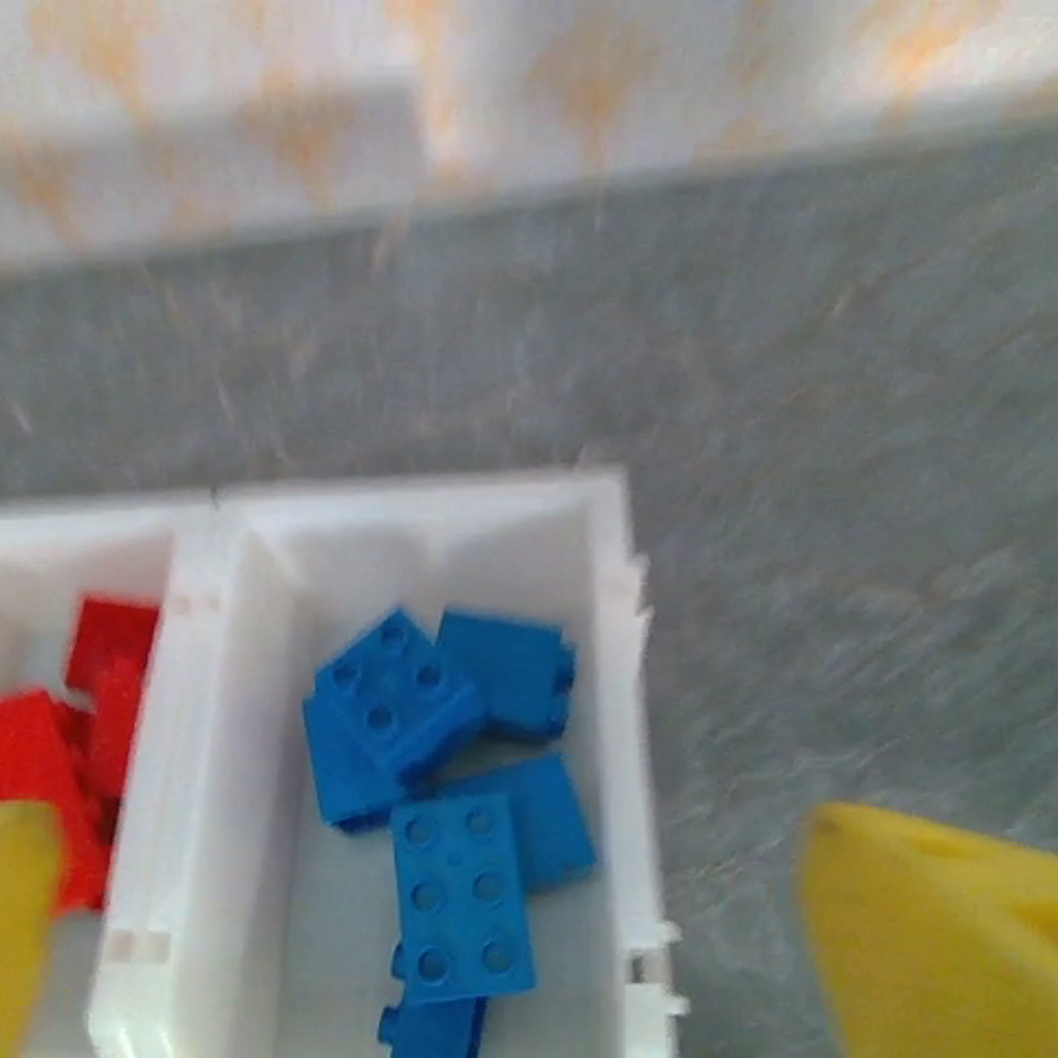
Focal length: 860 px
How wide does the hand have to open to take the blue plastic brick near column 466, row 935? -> ~32 millimeters.
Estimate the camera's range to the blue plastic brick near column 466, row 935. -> ~220 millimeters.
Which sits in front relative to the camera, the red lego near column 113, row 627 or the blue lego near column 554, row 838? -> The blue lego.
